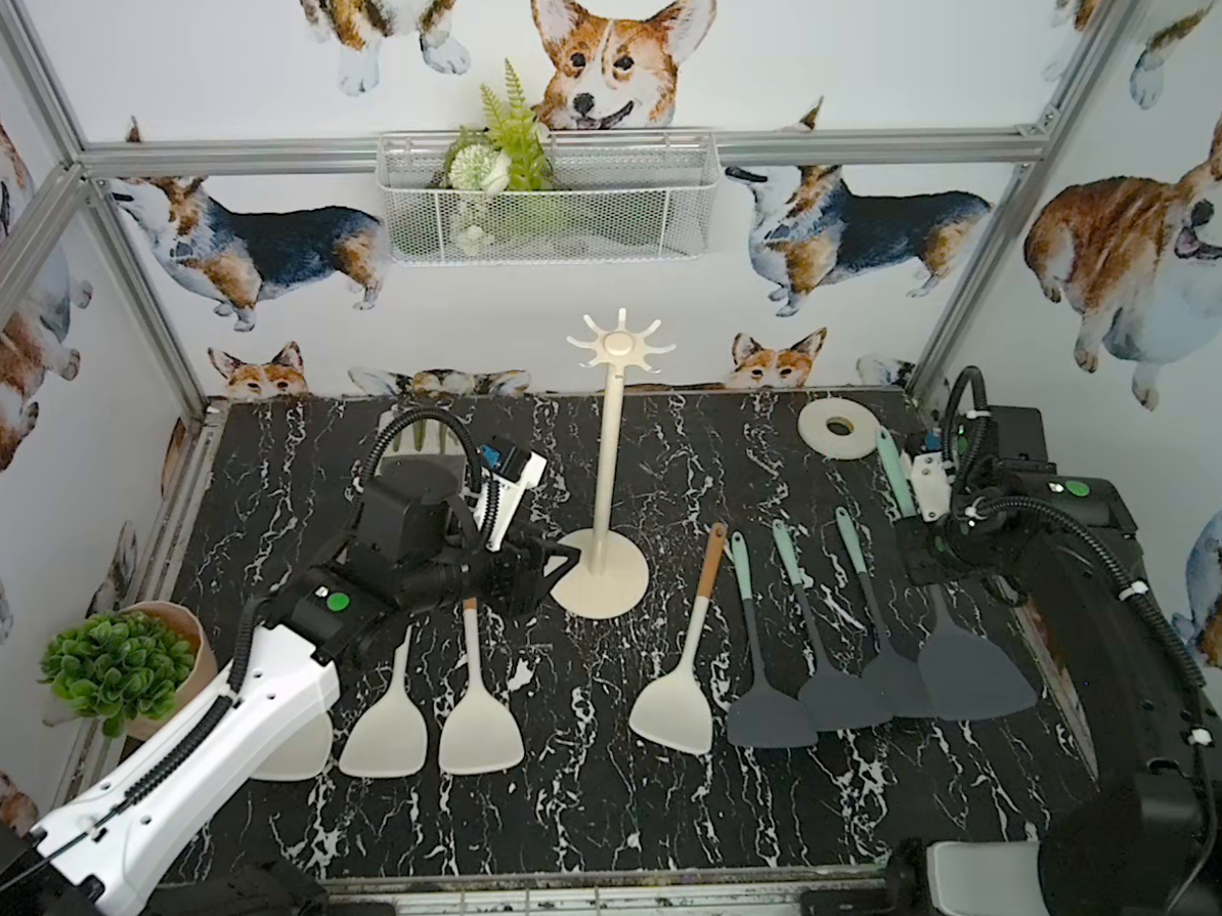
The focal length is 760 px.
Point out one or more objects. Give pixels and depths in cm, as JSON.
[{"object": "cream slotted turner wooden handle", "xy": [677, 711], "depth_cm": 88.9}, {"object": "cream spatula wooden handle", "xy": [391, 737], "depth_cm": 87.0}, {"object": "grey turner mint handle", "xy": [826, 697], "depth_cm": 92.2}, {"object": "cream spoon wooden handle", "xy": [304, 754], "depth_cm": 84.5}, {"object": "white tape roll", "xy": [833, 427], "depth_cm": 119.0}, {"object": "fern and white flower", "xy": [508, 154], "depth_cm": 83.1}]
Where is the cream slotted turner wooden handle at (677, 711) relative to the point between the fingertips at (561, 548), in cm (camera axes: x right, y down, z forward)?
14.1, 20.7, 15.1
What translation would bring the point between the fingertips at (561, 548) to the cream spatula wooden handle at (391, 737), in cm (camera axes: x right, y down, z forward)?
-18.8, 23.0, 13.2
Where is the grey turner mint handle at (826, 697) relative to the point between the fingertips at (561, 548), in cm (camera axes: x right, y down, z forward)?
32.7, 20.0, 18.4
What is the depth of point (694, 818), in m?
0.831
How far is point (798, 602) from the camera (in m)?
0.999
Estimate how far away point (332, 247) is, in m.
1.060
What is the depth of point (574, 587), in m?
1.012
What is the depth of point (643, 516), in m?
1.090
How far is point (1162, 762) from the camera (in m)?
0.421
